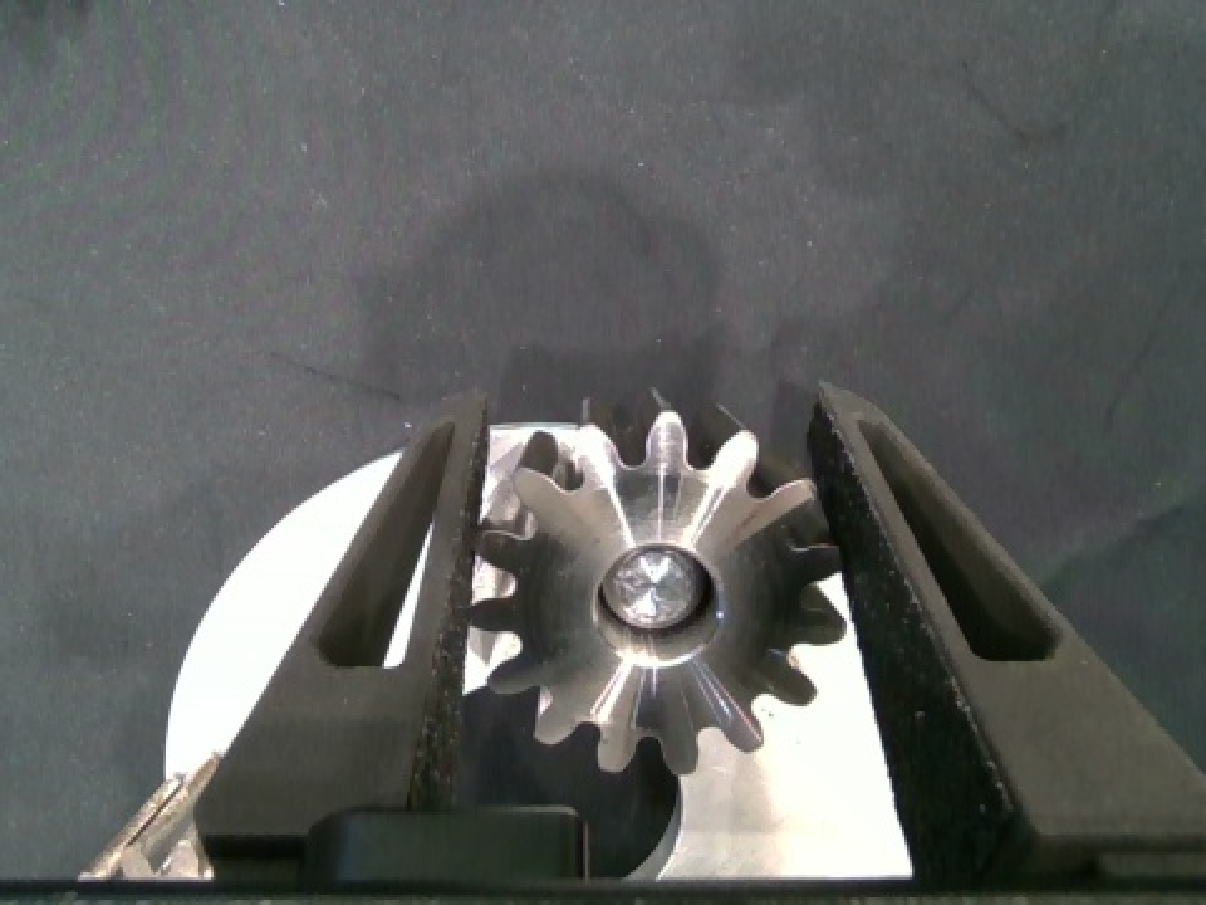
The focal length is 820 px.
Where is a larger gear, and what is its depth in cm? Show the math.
Pixel: (654, 599)
Endpoints: (652, 734), (664, 412)
Size in pixels = sqrt((664 - 652)**2 + (734 - 412)**2) = 322 px
True size ~ 4.4 cm
Distance = focal length * true size / size in pixels = 820 * 4.4 / 322 = 11.2 cm
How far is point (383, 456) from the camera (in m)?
0.144
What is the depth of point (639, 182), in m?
0.135
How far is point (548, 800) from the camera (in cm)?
15.3
